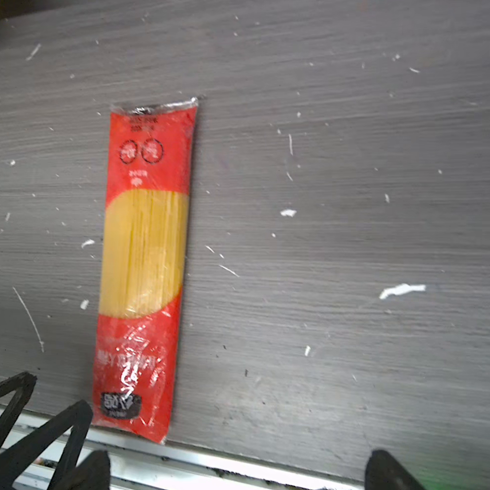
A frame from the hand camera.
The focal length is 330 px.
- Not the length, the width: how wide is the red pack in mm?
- 78 millimetres
